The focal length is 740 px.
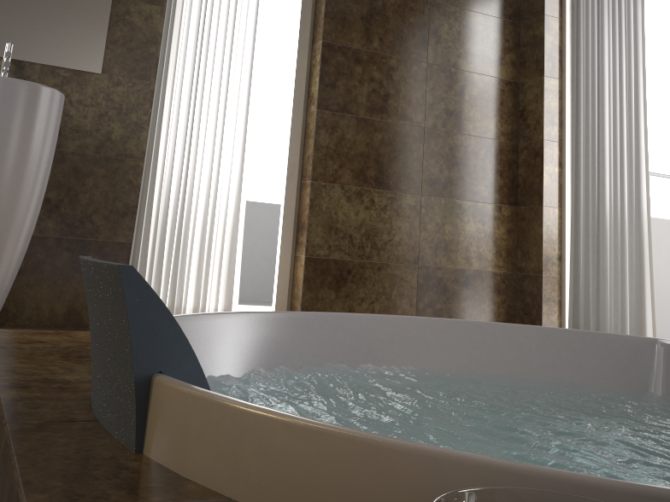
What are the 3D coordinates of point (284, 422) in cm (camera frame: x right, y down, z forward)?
(-5, 16, 75)

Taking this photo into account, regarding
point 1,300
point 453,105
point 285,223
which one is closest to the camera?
point 1,300

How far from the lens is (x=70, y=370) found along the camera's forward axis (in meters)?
1.40

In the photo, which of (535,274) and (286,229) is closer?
(286,229)

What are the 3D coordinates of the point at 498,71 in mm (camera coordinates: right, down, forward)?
(934, -1009, 4108)

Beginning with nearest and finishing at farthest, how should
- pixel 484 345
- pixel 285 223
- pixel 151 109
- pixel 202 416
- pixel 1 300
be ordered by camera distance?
pixel 202 416, pixel 484 345, pixel 1 300, pixel 151 109, pixel 285 223

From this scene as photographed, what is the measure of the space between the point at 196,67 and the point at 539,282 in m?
2.09

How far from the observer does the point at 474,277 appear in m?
4.04

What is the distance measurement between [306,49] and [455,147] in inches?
38.3

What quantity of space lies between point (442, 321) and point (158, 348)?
147cm

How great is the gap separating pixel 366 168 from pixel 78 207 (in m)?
1.40

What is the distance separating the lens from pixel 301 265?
362cm

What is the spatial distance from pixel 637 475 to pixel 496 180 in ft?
10.00

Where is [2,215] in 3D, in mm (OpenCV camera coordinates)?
(-1172, -124, 2620)

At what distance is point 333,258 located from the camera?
3664 millimetres

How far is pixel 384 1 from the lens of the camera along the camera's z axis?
12.3 feet

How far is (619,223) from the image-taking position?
137 inches

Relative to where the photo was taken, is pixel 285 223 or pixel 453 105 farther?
pixel 453 105

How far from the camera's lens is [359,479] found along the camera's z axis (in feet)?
2.30

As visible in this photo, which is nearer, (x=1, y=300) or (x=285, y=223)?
(x=1, y=300)

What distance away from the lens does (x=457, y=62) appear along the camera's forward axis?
3.98 m

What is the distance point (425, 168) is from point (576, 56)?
97 cm

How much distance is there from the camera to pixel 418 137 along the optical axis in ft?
12.7
